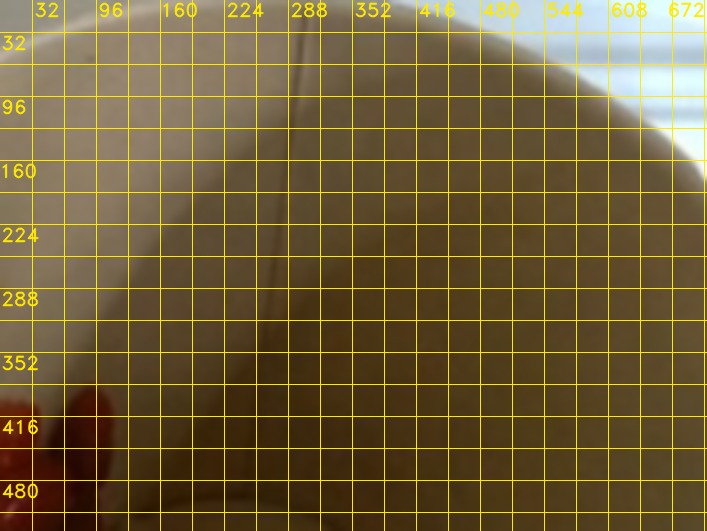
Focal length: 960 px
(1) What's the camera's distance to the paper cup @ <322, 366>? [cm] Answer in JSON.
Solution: {"value_cm": 13.3}
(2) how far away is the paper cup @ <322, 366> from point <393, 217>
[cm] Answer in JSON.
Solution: {"value_cm": 3.1}
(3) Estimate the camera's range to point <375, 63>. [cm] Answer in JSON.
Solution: {"value_cm": 9.7}
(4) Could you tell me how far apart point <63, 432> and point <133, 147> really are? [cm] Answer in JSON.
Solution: {"value_cm": 4.3}
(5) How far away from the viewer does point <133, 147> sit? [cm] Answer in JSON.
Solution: {"value_cm": 9.8}
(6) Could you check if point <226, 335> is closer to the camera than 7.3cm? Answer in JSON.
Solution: {"value": false}
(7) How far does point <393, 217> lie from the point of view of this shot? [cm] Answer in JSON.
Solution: {"value_cm": 11.0}
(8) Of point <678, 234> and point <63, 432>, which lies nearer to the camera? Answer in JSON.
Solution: {"value": "point <678, 234>"}
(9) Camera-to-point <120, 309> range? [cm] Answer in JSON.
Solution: {"value_cm": 11.5}
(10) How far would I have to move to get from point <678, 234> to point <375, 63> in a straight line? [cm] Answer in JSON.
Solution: {"value_cm": 3.2}
